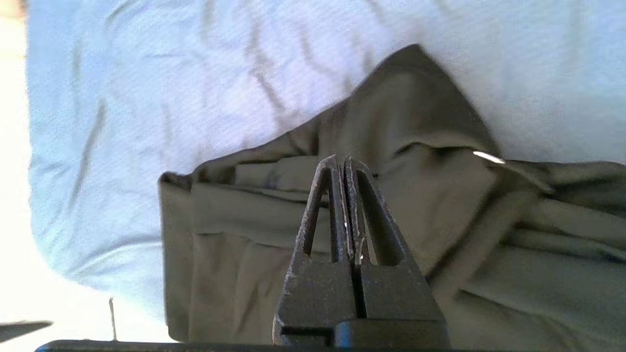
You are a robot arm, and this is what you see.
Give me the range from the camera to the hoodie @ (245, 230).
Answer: Approximately 36.2 cm.
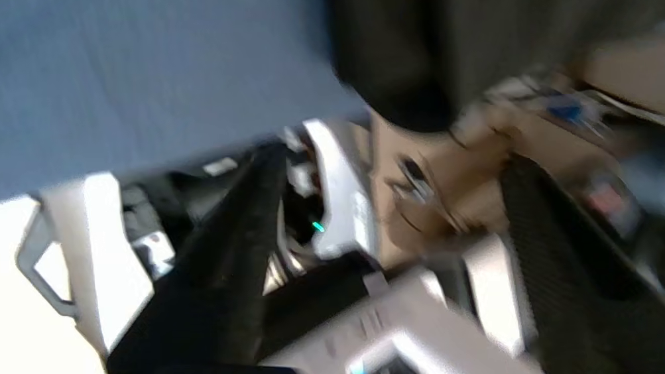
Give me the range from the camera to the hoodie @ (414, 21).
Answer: Approximately 23.5 cm.
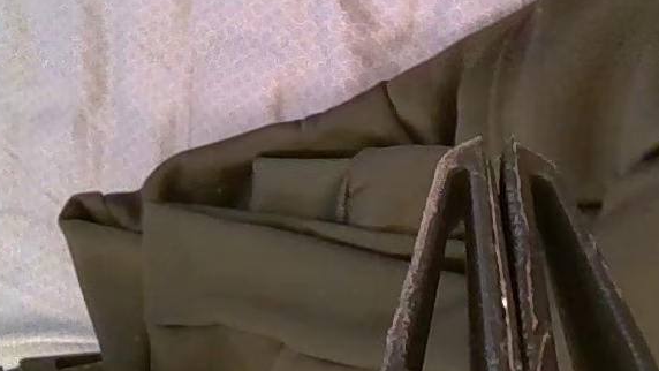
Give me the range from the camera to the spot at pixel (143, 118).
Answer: Approximately 44.7 cm.
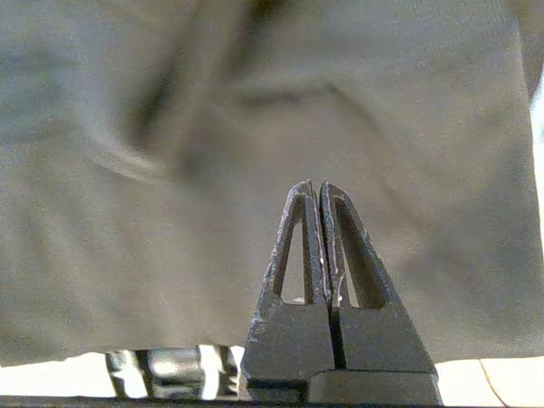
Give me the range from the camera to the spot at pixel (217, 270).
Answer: Approximately 31.8 cm.
